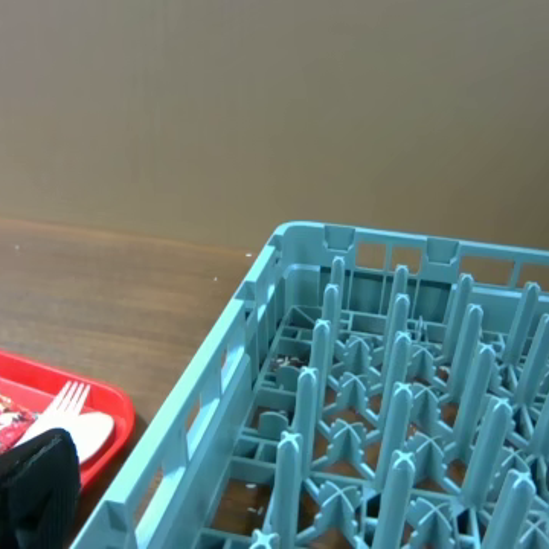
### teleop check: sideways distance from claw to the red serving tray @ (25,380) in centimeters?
22.4 cm left

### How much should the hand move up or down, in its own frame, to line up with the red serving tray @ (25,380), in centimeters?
16.1 cm down

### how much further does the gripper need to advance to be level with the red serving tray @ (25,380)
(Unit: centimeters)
Approx. 23.6 cm

